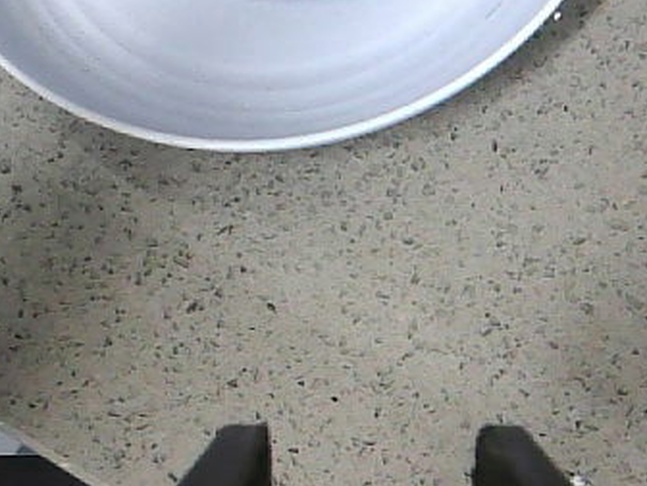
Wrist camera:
spatial distance point (85,305) to point (563,282) (centimeters): 13.9
viewer distance to point (326,371) (centimeters): 26.7
camera-to-point (374,427) distance (centimeters): 26.1
